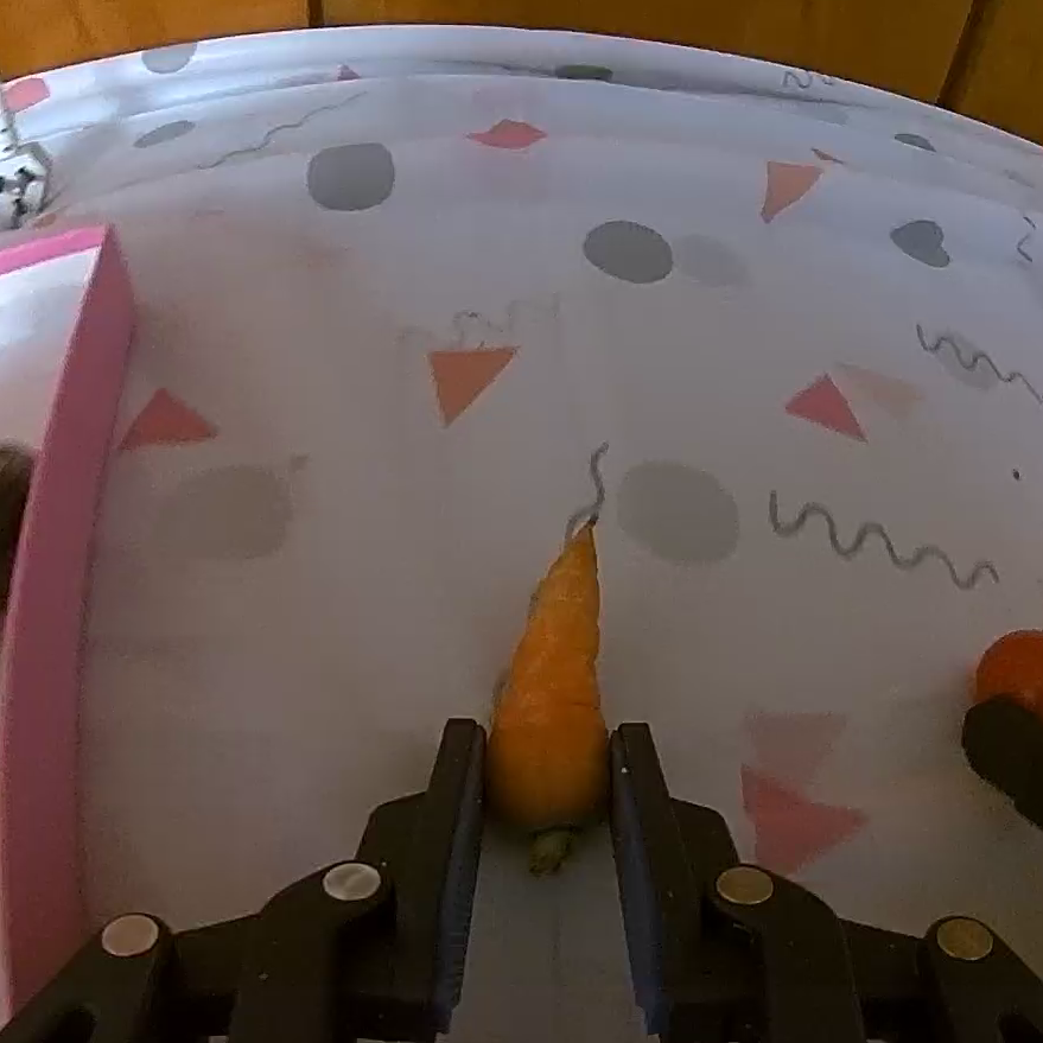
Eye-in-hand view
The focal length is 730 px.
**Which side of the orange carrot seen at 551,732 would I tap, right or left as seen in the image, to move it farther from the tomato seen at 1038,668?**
Right.

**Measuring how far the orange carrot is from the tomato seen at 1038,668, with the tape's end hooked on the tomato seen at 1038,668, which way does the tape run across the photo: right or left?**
Left.

